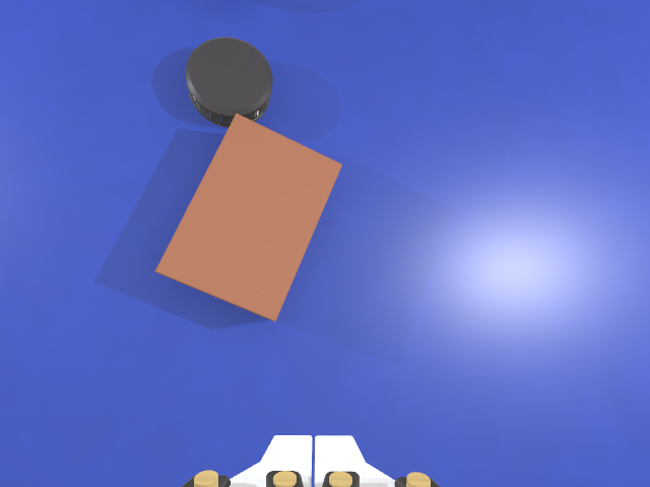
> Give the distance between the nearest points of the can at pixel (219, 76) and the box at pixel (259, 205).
0.7 cm.
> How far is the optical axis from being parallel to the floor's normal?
15°.
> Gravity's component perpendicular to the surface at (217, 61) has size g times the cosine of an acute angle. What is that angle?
0°.
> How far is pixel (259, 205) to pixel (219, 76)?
14.0 cm.
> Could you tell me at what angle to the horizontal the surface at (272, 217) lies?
0°.
